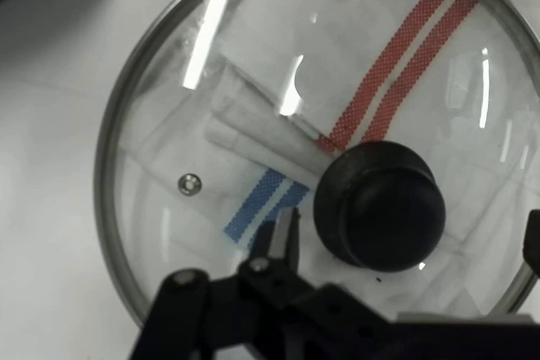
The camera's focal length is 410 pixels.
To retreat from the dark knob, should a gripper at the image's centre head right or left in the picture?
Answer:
left
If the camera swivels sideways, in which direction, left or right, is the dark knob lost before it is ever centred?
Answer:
left
